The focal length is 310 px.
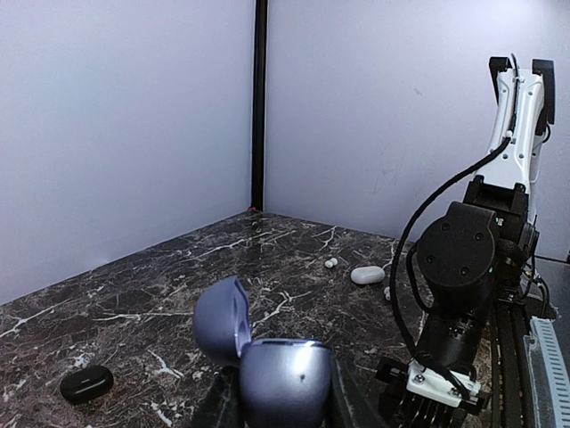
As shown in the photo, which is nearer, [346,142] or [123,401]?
[123,401]

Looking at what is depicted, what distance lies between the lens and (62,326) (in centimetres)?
36.3

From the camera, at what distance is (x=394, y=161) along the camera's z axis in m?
0.792

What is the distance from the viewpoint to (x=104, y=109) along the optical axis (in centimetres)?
54.9

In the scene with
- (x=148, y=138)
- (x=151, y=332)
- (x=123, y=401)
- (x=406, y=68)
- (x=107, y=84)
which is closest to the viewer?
(x=123, y=401)

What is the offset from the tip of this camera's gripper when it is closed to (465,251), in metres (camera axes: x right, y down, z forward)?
(0.126, -0.029, 0.089)

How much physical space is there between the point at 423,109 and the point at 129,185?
757 mm

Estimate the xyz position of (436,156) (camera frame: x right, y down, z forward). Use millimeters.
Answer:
(421, -157, 724)

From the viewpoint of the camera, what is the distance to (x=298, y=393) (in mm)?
71

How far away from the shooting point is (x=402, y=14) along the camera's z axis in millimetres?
667

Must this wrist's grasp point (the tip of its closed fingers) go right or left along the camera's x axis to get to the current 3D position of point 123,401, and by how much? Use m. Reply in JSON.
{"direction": "left", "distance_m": 0.170}

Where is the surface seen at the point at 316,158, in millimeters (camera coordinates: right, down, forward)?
(120, -176, 924)

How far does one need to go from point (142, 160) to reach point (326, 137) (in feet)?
1.730

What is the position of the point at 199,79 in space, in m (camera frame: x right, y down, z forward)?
(-0.212, -0.370, 0.760)

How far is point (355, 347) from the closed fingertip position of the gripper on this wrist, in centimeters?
32.0

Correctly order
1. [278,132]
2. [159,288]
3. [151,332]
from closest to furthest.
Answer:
[151,332]
[159,288]
[278,132]

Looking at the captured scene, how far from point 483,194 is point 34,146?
2.269ft

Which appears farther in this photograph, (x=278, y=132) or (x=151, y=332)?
(x=278, y=132)

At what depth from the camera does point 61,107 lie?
464 millimetres

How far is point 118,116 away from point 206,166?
0.310 m

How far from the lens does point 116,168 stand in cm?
60.2

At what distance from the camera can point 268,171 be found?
104.1 cm

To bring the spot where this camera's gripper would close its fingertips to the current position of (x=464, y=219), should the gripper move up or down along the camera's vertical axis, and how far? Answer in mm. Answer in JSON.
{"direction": "up", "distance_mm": 51}

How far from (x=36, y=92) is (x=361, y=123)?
799 mm

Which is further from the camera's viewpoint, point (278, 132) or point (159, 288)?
point (278, 132)

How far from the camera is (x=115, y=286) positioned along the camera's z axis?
0.492 m

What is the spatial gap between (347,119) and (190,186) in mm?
483
